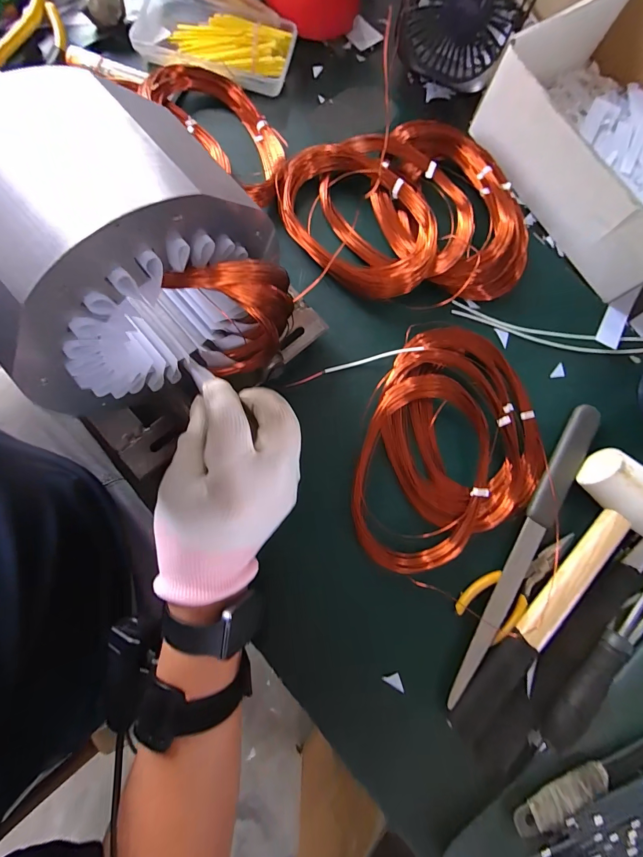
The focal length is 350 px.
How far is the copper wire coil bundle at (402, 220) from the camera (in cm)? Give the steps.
Edges: (278, 209), (522, 209)
Real size ≈ 23.6 cm
Apparent size = 522 - 278 = 244 px
Distance from the camera = focal length · real size / apparent size = 350 · 23.6 / 244 = 33.9 cm
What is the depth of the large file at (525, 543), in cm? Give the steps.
Edges: (591, 406), (451, 710)
Real size ≈ 28.1 cm
Apparent size = √((591 - 451)² + (710 - 406)²) = 335 px
Distance from the camera = focal length · real size / apparent size = 350 · 28.1 / 335 = 29.4 cm
